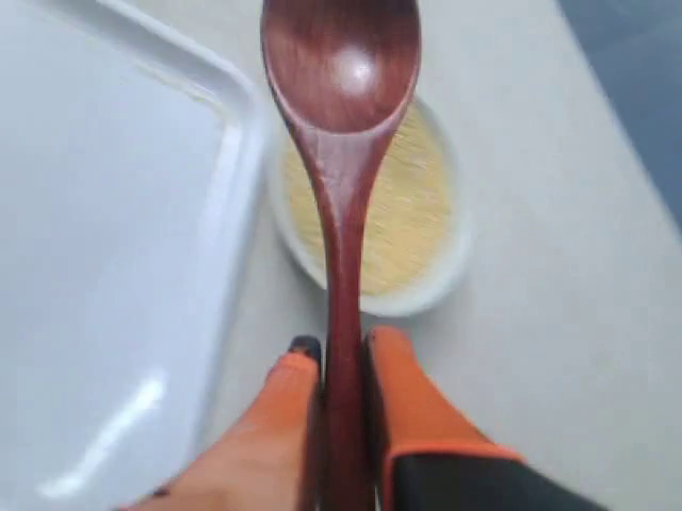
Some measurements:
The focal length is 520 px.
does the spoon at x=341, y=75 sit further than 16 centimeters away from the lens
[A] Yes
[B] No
B
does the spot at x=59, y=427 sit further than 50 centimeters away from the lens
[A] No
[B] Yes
A
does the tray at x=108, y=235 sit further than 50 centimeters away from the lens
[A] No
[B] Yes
A
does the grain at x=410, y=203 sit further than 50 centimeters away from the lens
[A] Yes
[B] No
B
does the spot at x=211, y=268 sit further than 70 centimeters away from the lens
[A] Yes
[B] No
B
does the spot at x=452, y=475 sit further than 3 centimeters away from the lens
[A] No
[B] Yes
B
